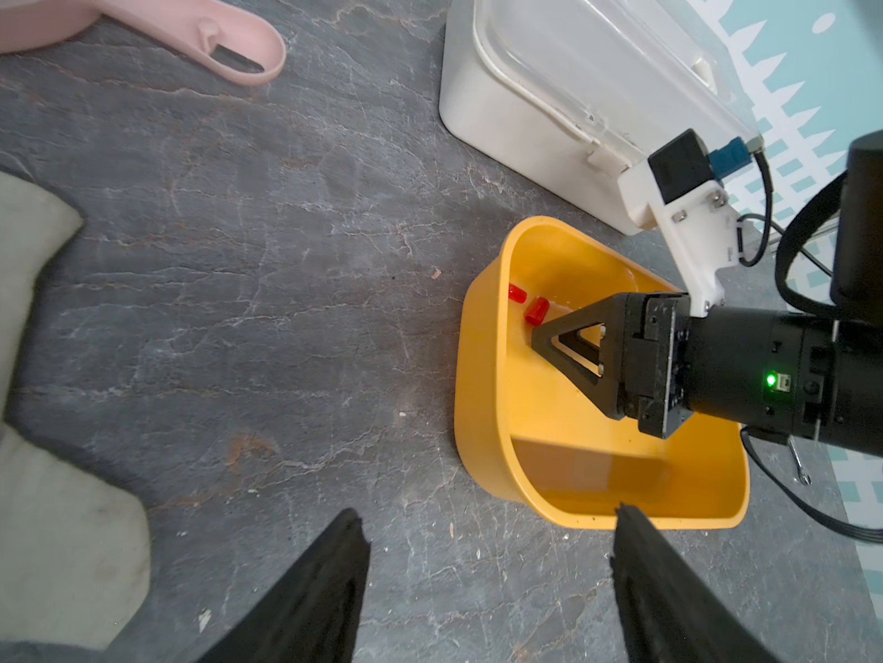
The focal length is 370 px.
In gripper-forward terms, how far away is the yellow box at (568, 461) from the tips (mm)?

132 millimeters

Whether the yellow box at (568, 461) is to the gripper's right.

yes

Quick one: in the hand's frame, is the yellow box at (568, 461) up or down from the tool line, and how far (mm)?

down 115 millimeters

